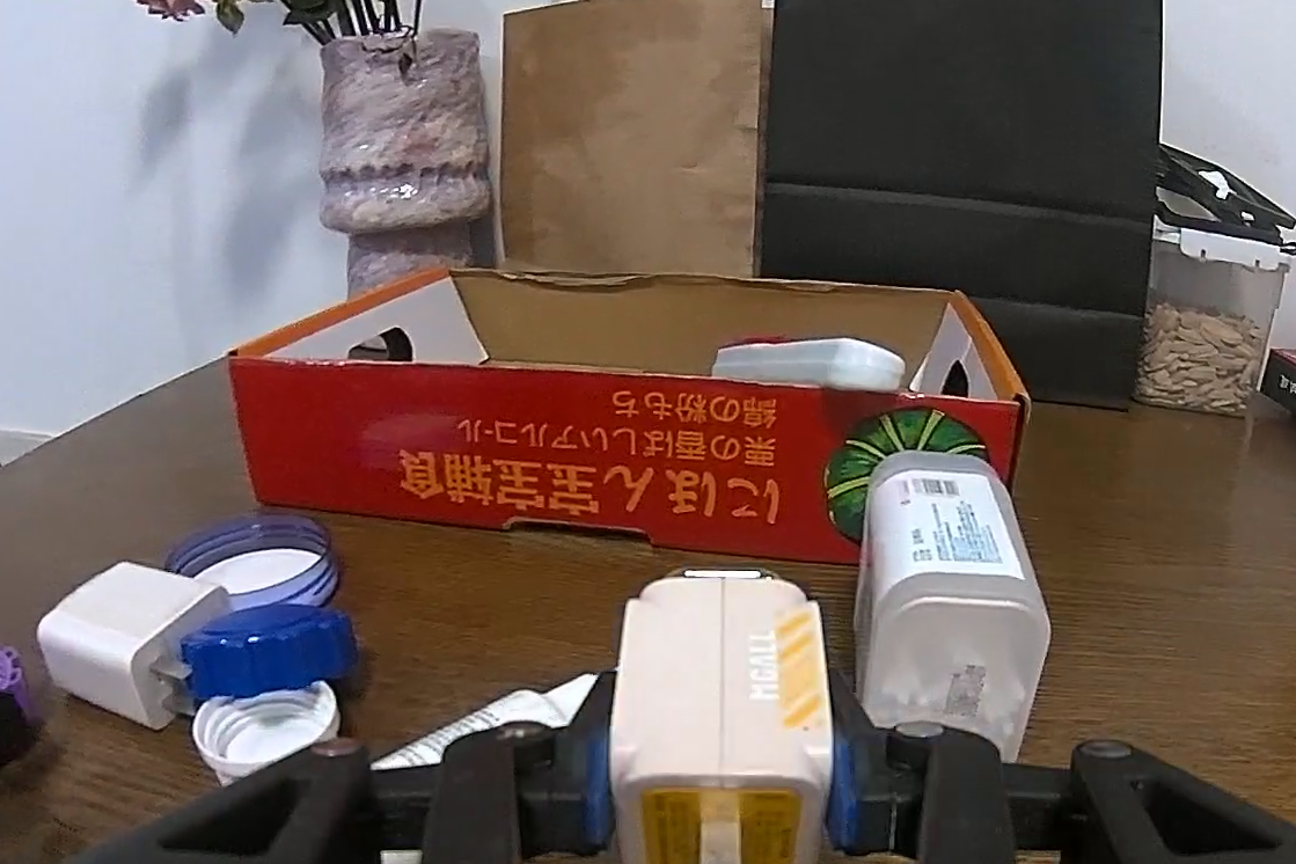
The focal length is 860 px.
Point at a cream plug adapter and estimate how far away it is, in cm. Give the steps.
Position in the image: (719, 695)
Edges: (609, 744), (834, 744)
Span in the image = 834 - 609 = 225 px
Physical span ~ 3.0 cm
Depth = focal length * physical span / span in the image = 860 * 3.0 / 225 = 11.5 cm
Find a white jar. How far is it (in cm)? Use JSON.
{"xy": [951, 602], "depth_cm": 18.3}
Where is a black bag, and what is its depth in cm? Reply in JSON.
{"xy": [963, 116], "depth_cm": 48.2}
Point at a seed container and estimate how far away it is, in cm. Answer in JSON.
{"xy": [1206, 336], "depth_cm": 50.6}
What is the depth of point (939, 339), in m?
0.481
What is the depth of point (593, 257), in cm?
59.6
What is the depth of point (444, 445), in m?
0.323
